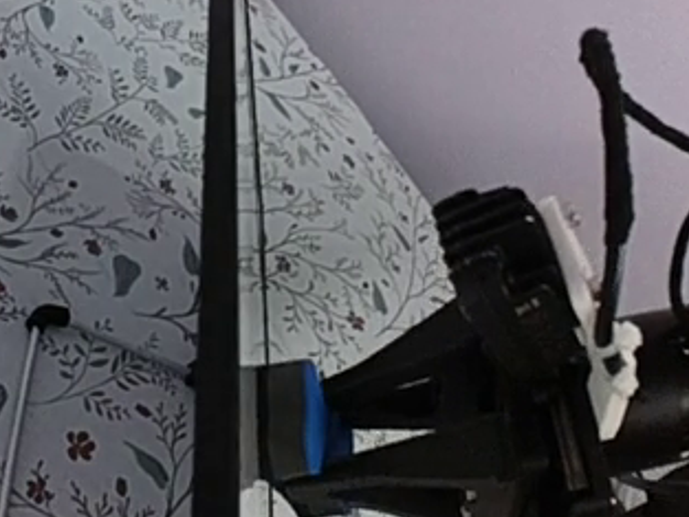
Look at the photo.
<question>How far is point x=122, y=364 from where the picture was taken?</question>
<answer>39.4 cm</answer>
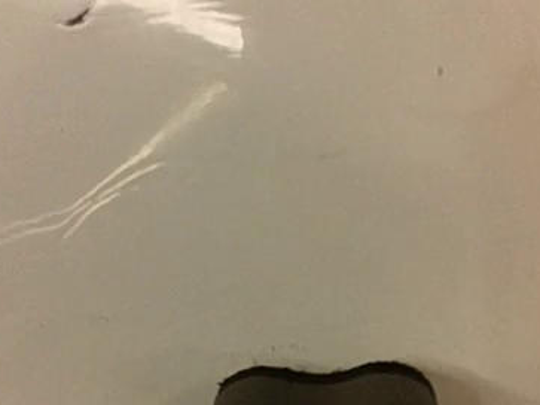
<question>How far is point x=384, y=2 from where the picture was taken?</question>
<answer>6.2 cm</answer>
